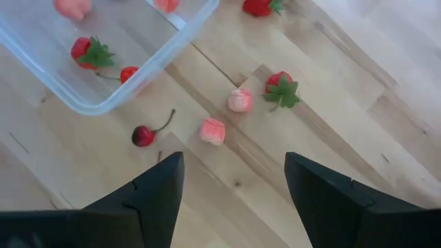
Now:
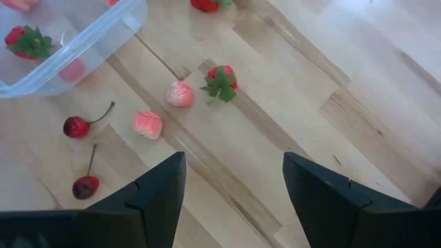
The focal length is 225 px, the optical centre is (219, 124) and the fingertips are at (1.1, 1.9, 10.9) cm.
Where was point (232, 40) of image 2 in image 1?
[284, 45]
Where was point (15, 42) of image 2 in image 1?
[82, 54]
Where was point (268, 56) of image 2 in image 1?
[319, 60]
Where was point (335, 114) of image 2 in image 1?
[382, 116]
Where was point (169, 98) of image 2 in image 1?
[232, 106]
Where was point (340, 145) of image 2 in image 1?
[387, 145]
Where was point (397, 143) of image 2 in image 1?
out of view
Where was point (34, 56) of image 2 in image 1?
[97, 67]
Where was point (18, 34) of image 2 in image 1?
[84, 46]
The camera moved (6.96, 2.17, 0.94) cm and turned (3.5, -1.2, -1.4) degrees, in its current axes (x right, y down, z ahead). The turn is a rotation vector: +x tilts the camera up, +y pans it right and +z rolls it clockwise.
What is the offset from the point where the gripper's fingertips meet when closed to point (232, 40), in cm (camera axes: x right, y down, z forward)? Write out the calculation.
Match in image 1: (284, 45)
Lens distortion: small
With the camera's turn undone = (284, 45) rotated by (-3.5, 1.2, 1.4) degrees = (290, 61)
Shift in x = 290 - 232 = 58 px
Pixels from centre = 290 - 219 = 71 px
Depth = (focal length * move right - pixels from centre * move ahead) / shift = (225 * 6.96 - 71 * 0.94) / 58 = (1566 - 66.74) / 58 = 1499.26 / 58 = 25.8 cm
Right of the camera = (x - centre x) * depth / focal length = (232 - 219) * 25.8 / 225 = 1.5 cm
Down from the camera = (y - centre y) * depth / focal length = (40 - 124) * 25.8 / 225 = -9.6 cm
From the fingertips = (right, down, depth) - fingertips = (1.5, -9.6, 25.8) - (1.1, 1.9, 10.9) = (0.4, -11.5, 14.9) cm
Between the fingers? no
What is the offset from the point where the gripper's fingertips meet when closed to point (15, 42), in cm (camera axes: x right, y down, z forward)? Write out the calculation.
Match in image 1: (82, 54)
Lens distortion: small
With the camera's turn undone = (82, 54) rotated by (-3.5, 1.2, 1.4) degrees = (92, 66)
Shift in x = 92 - 15 = 77 px
Pixels from centre = 92 - 219 = -127 px
Depth = (focal length * move right - pixels from centre * move ahead) / shift = (225 * 6.96 - (-127) * 0.94) / 77 = (1566 - (-119.38)) / 77 = 1685.38 / 77 = 21.9 cm
Right of the camera: about -20.1 cm
Down from the camera: about -8.1 cm
From the fingertips = (right, down, depth) - fingertips = (-20.1, -8.1, 21.9) - (1.1, 1.9, 10.9) = (-21.2, -10.0, 11.0) cm
Between the fingers? no
